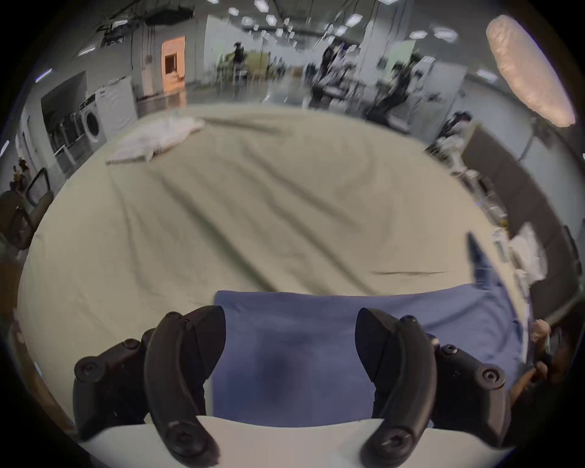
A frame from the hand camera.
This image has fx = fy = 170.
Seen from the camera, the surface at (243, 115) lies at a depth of 46.5 centimetres.
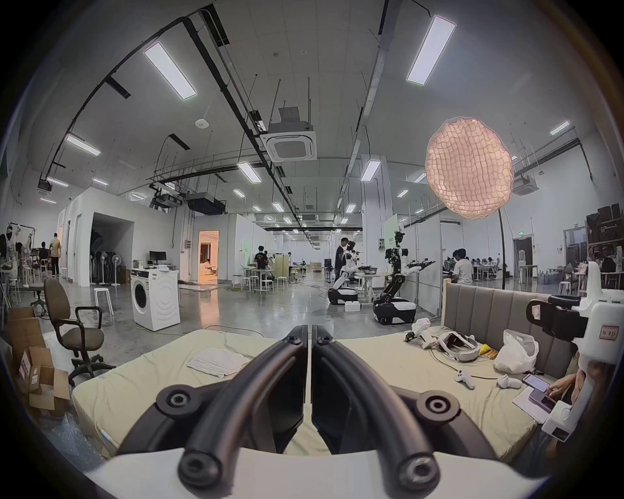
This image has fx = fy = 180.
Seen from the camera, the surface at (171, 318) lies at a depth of 207.9 centimetres.
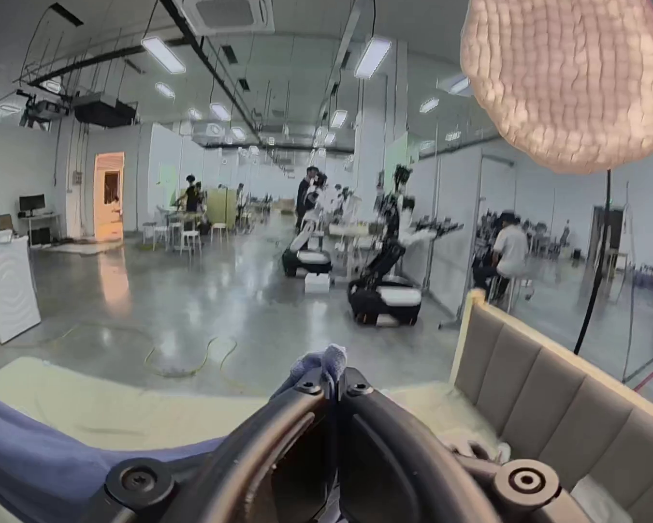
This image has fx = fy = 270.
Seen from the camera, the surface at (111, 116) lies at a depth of 474.9 centimetres.
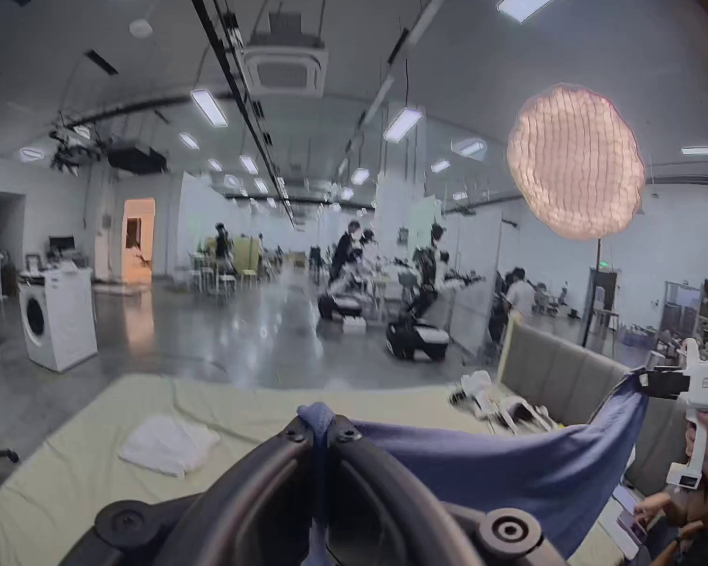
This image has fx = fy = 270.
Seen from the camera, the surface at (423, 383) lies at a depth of 235.3 centimetres.
